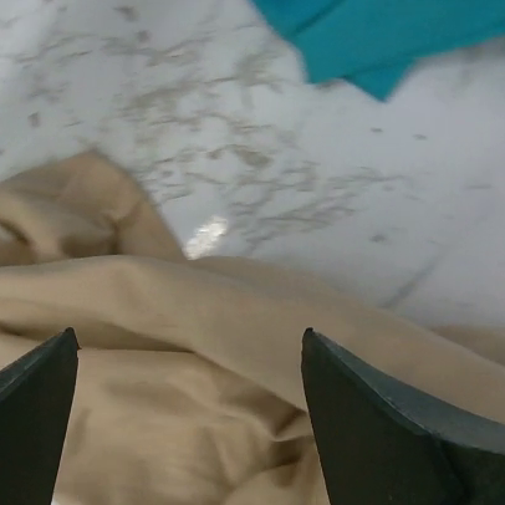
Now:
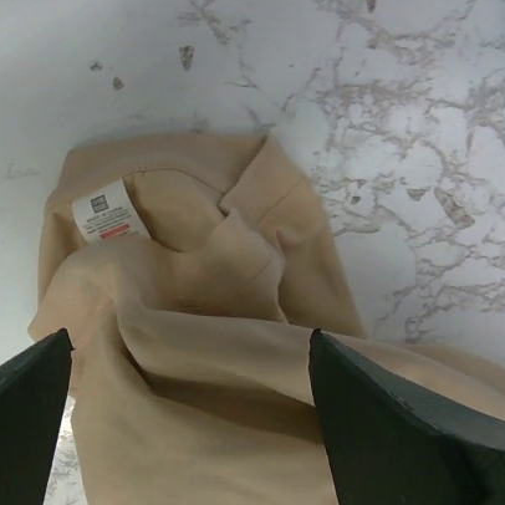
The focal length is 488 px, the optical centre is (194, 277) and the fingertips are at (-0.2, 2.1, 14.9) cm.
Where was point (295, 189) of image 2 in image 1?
[110, 180]
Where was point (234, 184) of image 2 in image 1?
[63, 189]
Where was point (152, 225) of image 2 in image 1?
[14, 230]
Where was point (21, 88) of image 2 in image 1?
out of view
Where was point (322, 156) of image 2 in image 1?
[136, 151]
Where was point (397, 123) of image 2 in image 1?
[185, 109]
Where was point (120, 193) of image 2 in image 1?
out of view
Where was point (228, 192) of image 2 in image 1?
[59, 195]
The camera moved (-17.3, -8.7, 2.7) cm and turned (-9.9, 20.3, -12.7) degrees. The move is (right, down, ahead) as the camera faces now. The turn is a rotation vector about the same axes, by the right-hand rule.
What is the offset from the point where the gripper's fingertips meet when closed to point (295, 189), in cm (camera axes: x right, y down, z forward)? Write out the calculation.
In image 1: (110, 180)
Lens distortion: small
Without the rotation = (110, 180) rotated by (9.9, -20.3, 12.7) degrees = (-58, 27)
Shift in x = -58 - 295 = -353 px
Pixels from centre = -58 - 194 = -252 px
Depth = (focal length * move right - pixels from centre * move ahead) / shift = (488 * (-17.3) - (-252) * 2.7) / (-353) = (-8442.4 - (-680.4)) / (-353) = -7762 / (-353) = 22.0 cm
Right of the camera = (x - centre x) * depth / focal length = (295 - 194) * 22.0 / 488 = 4.6 cm
Down from the camera = (y - centre y) * depth / focal length = (189 - 277) * 22.0 / 488 = -4.0 cm
From the fingertips = (right, down, depth) - fingertips = (4.6, -4.0, 22.0) - (-0.2, 2.1, 14.9) = (4.8, -6.1, 7.1) cm
Would the fingertips close on that exact spot? no
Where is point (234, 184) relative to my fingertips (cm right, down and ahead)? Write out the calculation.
In image 1: (63, 189)
Lens distortion: small
Without the rotation = (63, 189) rotated by (9.9, -20.3, 12.7) degrees = (-125, 17)
Shift in x = -125 - 234 = -359 px
Pixels from centre = -125 - 194 = -319 px
Depth = (focal length * move right - pixels from centre * move ahead) / shift = (488 * (-17.3) - (-319) * 2.7) / (-359) = (-8442.4 - (-861.3)) / (-359) = -7581.1 / (-359) = 21.1 cm
Right of the camera = (x - centre x) * depth / focal length = (234 - 194) * 21.1 / 488 = 1.7 cm
Down from the camera = (y - centre y) * depth / focal length = (184 - 277) * 21.1 / 488 = -4.0 cm
From the fingertips = (right, down, depth) - fingertips = (1.7, -4.0, 21.1) - (-0.2, 2.1, 14.9) = (1.9, -6.1, 6.2) cm
Would the fingertips close on that exact spot? no
